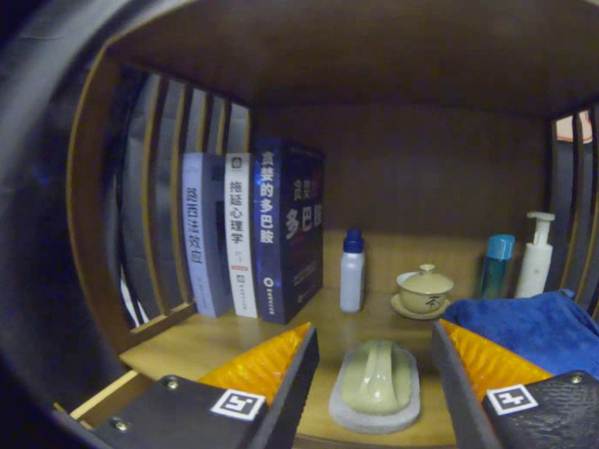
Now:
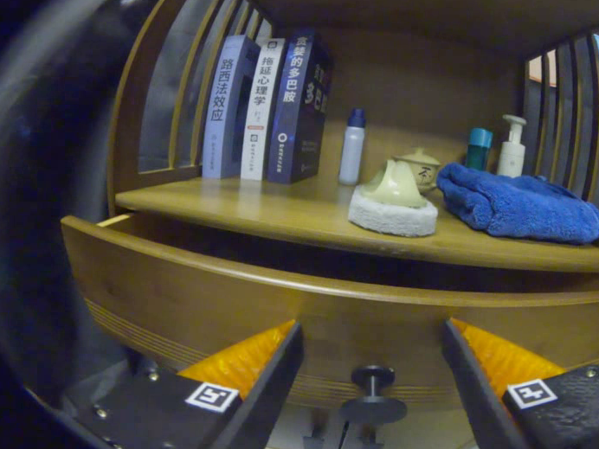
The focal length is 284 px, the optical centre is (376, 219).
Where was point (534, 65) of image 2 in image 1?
[563, 123]
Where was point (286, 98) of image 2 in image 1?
[264, 238]
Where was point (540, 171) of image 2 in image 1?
[569, 277]
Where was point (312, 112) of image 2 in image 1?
[301, 238]
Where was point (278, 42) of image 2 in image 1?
[243, 159]
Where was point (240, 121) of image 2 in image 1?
[223, 255]
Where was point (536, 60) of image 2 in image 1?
[566, 119]
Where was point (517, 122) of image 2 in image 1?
[543, 219]
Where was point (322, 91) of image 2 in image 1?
[312, 204]
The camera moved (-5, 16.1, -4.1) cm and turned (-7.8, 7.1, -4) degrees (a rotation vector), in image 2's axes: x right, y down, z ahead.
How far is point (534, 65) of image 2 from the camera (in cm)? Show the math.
Same point in image 1: (563, 123)
Lens distortion: too large to triangulate
Depth by eye ≈ 42.2 cm
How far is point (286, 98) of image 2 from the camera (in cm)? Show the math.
Same point in image 1: (264, 238)
Lens distortion: too large to triangulate
Depth by eye ≈ 34.1 cm
